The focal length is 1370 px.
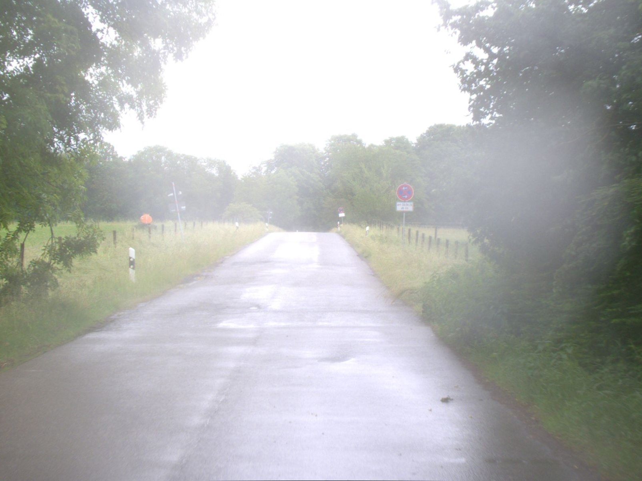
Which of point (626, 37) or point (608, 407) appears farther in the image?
point (626, 37)

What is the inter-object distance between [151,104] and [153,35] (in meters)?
2.62

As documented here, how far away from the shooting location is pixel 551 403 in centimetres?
1076

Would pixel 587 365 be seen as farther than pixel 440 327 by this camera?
No

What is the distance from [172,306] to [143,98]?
4931mm

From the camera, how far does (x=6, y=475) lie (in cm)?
838

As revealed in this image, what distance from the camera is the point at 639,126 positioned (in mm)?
14997

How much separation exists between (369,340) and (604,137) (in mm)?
5759

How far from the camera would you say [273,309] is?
2407cm

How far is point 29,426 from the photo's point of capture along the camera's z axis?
1028 centimetres

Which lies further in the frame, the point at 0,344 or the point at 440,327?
the point at 440,327

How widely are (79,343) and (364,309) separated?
687 centimetres

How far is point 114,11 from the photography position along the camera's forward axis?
1785cm

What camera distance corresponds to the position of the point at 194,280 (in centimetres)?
3466

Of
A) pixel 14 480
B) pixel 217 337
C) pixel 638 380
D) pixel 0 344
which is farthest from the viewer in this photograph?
pixel 217 337

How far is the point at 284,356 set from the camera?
15543 millimetres

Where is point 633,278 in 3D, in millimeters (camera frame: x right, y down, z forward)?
(2658, 320, 11696)

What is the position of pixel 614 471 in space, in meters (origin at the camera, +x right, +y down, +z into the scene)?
(1.78, 1.40, 8.38)

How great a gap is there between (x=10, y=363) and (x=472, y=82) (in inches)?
234

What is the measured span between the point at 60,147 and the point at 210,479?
12855 mm

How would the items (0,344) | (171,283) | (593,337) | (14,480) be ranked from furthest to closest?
(171,283) > (0,344) > (593,337) > (14,480)

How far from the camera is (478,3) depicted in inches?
514

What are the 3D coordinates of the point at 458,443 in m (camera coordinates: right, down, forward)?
(0.96, 1.42, 9.63)
